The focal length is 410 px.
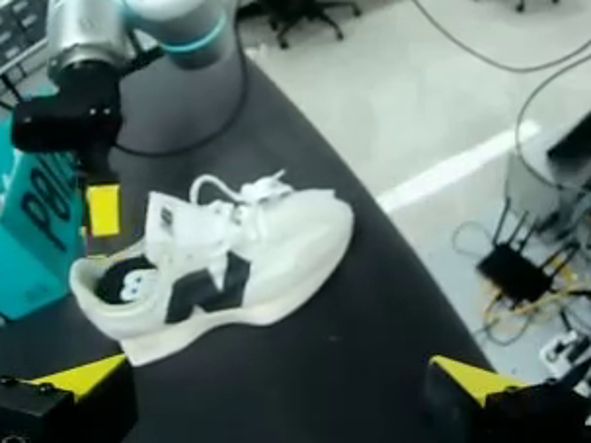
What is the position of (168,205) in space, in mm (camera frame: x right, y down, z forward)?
(-101, -12, 319)

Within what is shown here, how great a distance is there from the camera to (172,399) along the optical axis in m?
0.368

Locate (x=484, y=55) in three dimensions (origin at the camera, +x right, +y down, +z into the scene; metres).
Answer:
(1.050, -0.900, 1.967)

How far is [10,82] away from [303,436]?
140.03 inches

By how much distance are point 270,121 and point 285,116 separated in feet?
0.086

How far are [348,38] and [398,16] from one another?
0.430 meters

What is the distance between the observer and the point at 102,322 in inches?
14.00

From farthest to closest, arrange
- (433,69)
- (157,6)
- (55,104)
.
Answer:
(433,69), (157,6), (55,104)

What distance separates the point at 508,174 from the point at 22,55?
114.13 inches

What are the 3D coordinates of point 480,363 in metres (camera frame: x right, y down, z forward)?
(0.159, 0.123, 0.313)

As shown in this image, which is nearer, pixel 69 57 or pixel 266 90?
pixel 69 57

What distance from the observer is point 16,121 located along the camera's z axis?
1.015 feet

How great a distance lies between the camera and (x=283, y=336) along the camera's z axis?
1.267ft

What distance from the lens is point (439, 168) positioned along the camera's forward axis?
1.522 metres

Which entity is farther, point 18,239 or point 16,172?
point 16,172

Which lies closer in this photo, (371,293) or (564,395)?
(564,395)

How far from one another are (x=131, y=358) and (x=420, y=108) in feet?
5.652

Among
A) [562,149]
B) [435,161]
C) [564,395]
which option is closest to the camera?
[564,395]

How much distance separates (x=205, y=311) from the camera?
38.3 centimetres

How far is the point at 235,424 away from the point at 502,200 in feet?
3.816

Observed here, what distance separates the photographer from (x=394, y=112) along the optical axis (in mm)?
1825

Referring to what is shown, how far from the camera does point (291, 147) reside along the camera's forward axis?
576mm

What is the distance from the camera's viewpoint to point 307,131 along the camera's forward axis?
591mm
